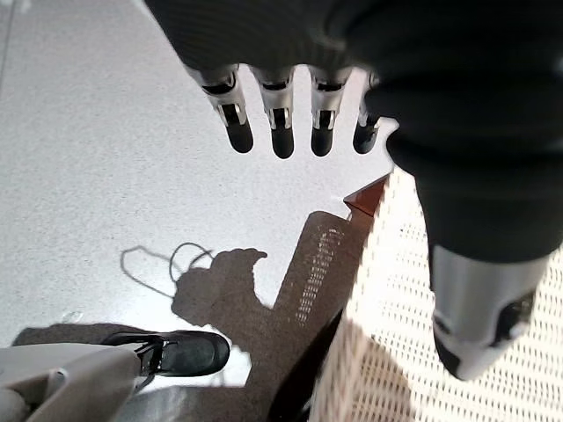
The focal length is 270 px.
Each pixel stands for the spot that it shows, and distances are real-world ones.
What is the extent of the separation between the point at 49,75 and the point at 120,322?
488mm

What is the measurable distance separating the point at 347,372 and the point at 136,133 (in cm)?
55.9

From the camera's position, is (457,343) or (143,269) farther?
(143,269)

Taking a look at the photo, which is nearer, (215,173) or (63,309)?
(63,309)

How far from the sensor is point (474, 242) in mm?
62

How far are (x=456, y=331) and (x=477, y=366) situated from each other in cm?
1.9

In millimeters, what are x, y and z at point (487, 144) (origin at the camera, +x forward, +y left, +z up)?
(51, -38, 15)

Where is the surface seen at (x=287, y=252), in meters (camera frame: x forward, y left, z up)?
(0.551, -0.001, -0.053)

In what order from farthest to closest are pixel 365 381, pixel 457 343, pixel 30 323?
pixel 30 323, pixel 365 381, pixel 457 343

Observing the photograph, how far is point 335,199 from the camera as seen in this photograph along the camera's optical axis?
621mm

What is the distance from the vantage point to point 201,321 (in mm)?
481

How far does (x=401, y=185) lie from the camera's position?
226mm

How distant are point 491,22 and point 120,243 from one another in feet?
1.773

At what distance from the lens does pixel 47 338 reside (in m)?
0.415

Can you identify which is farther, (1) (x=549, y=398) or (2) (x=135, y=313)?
(2) (x=135, y=313)

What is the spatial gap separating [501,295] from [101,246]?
1.772 ft

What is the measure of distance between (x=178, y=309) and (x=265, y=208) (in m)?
0.247

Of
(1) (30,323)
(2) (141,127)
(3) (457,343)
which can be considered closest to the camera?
(3) (457,343)

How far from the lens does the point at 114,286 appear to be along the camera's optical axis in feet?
1.501

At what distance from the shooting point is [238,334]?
1.609 ft

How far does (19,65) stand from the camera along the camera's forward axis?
51.4 cm

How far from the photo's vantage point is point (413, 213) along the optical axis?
10.35 inches

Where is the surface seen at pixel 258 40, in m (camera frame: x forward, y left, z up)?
(0.072, 0.007, 0.049)
